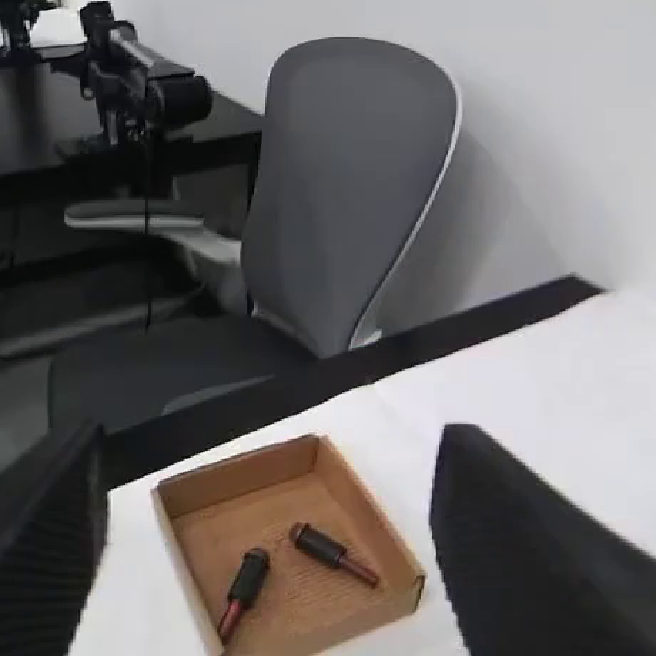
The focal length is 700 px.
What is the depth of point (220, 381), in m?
1.173
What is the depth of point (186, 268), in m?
2.200
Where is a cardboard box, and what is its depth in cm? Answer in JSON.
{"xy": [223, 509], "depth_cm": 57.4}
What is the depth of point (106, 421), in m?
1.096
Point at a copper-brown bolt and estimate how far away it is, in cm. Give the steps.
Position in the image: (317, 545)
Edges: (291, 528), (376, 583)
Apparent span = sqrt((376 - 291)^2 + (583 - 528)^2) = 101 px
Actual span: about 7.2 cm
Distance from the camera = focal length * actual span / apparent span = 700 * 7.2 / 101 = 49.9 cm
